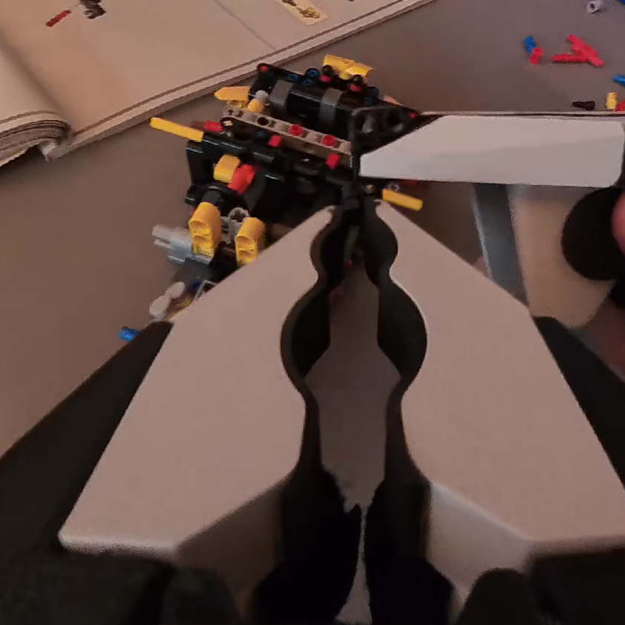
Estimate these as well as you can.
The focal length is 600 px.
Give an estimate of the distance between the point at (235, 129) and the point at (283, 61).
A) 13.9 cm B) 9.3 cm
B
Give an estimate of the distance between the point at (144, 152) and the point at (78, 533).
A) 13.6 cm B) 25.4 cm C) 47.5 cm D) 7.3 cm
B
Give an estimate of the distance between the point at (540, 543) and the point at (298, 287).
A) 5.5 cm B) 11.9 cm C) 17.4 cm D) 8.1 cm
A
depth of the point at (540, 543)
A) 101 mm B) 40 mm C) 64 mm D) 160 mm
C
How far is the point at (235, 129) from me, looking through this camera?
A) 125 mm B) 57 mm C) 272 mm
C
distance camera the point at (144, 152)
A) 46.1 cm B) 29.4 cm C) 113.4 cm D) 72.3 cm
B
